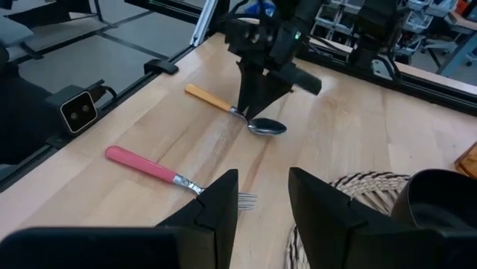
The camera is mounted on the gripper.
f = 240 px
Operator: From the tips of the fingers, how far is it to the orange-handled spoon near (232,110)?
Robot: 30 centimeters.
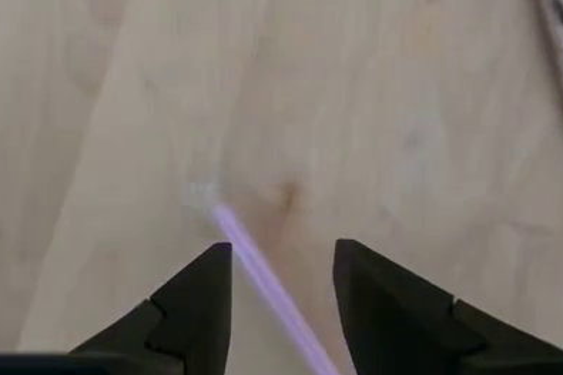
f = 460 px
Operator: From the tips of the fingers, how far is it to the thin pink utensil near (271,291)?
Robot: 5 centimeters.
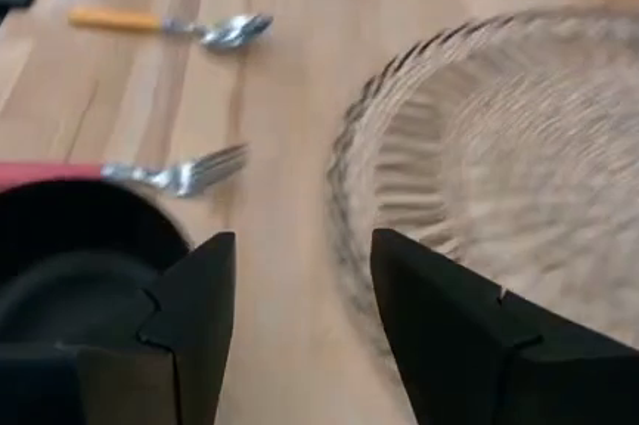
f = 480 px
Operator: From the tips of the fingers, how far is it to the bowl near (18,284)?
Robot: 23 centimeters.
